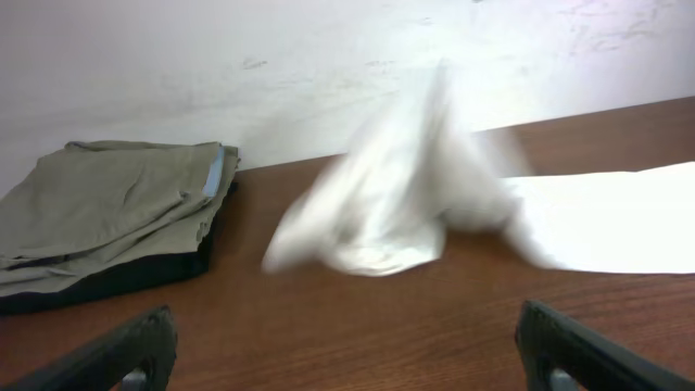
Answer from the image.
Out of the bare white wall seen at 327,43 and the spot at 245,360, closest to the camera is the spot at 245,360.
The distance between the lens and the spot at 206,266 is 15.2 inches.
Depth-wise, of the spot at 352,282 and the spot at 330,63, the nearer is the spot at 352,282.
